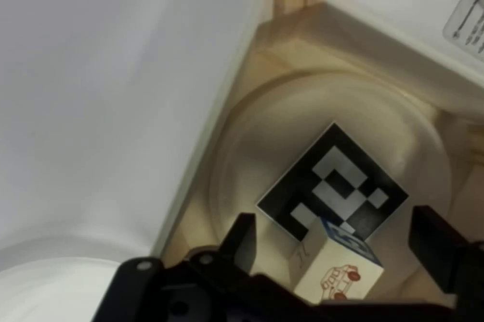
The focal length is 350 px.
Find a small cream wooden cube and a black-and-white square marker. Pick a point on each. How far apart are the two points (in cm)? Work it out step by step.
Small cream wooden cube: pixel (335, 266), depth ≈ 14.8 cm
Black-and-white square marker: pixel (335, 186), depth ≈ 16.8 cm
Offset in the image plane ≈ 3.3 cm
Depth offset = 16.8 − 14.8 = 2.0 cm
Straight-line distance = √(offset in the image plane² + depth offset²) = √(3.3² + 2.0²) = 3.9 cm
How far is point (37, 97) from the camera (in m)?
0.157
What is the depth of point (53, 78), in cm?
15.5
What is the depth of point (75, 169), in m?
0.166
